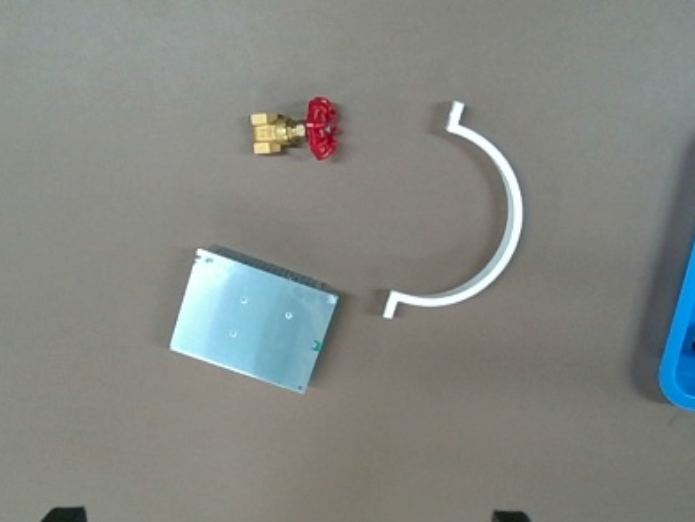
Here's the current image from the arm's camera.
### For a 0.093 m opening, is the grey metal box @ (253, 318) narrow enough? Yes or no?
No

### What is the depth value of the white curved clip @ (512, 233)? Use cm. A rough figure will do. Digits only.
60

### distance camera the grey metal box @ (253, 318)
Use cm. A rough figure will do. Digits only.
61

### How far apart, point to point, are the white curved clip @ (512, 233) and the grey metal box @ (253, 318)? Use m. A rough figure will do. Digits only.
0.24

